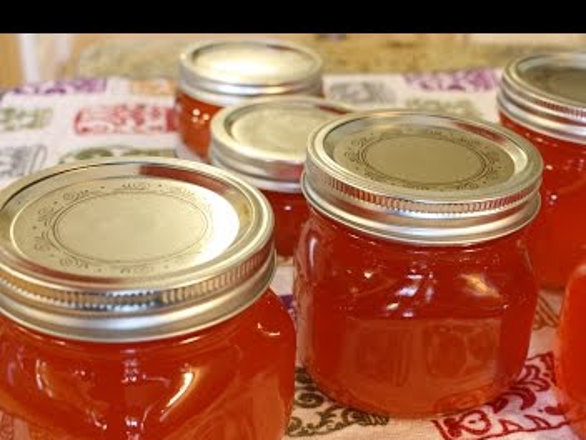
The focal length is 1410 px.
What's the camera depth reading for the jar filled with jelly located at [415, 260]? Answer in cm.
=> 51.8
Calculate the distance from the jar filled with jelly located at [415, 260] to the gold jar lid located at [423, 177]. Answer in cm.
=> 3.6
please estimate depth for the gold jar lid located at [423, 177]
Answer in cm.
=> 53.3
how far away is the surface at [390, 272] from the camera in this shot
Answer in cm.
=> 51.9
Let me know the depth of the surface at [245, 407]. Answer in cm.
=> 48.4
